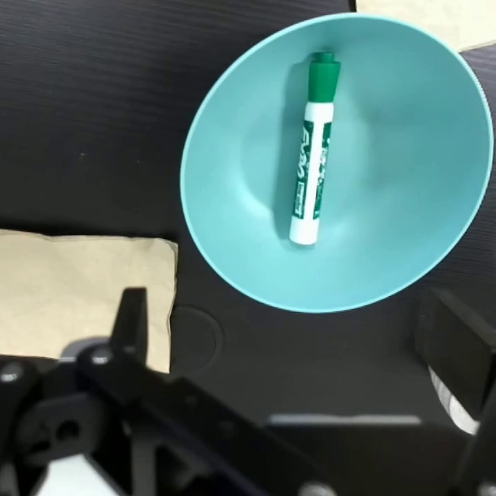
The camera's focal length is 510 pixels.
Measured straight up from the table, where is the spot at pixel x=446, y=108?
1.5 inches
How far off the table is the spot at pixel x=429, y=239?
2.2 inches
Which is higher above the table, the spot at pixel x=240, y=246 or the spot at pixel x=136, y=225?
the spot at pixel x=240, y=246
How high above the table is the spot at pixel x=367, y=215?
0.6 inches
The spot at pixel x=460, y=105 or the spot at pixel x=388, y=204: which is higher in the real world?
the spot at pixel x=460, y=105
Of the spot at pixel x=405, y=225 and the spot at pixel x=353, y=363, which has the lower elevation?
the spot at pixel x=353, y=363
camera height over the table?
13.0 inches
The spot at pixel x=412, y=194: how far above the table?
1.0 inches
